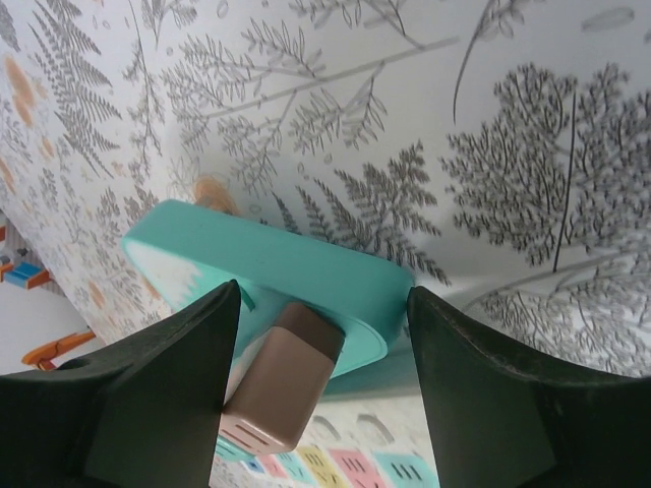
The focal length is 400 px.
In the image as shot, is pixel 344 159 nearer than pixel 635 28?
No

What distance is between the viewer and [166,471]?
8.5 centimetres

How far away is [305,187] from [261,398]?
0.088 m

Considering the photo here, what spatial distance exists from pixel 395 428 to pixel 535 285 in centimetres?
8.3

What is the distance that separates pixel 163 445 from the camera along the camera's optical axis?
81 millimetres

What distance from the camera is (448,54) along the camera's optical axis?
111 mm

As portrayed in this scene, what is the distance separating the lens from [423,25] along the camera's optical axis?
11.1 cm

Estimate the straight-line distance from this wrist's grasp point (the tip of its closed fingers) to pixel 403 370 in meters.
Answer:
0.046

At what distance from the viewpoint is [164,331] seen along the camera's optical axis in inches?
3.75

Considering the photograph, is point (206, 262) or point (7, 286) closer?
point (206, 262)

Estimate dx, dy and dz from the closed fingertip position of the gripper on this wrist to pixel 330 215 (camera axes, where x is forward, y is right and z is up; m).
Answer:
(0.024, 0.003, 0.031)

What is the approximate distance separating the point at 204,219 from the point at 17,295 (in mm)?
772

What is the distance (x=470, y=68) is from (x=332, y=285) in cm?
8.1

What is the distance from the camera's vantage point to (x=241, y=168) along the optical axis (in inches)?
7.77

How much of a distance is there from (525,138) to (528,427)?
7.8 centimetres

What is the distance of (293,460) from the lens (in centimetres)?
26.6

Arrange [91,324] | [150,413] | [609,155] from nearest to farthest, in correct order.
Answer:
[150,413] < [609,155] < [91,324]

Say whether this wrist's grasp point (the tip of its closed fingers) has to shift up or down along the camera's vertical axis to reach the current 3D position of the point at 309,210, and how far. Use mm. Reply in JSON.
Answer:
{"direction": "up", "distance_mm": 33}

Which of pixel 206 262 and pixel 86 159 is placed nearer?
pixel 206 262

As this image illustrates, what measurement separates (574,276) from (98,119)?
0.295 meters

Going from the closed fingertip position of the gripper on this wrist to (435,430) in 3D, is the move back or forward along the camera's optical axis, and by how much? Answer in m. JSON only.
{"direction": "back", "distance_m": 0.039}

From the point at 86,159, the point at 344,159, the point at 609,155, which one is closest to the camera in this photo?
the point at 609,155

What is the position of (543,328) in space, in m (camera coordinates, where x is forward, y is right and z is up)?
(0.133, 0.073, -0.029)

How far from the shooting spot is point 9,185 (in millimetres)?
563

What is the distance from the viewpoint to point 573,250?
0.115 meters

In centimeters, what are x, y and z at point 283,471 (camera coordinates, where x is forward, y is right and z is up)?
(29.3, -3.3, -16.9)

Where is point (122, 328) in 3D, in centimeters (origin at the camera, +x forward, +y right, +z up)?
(54.9, -28.3, -11.9)
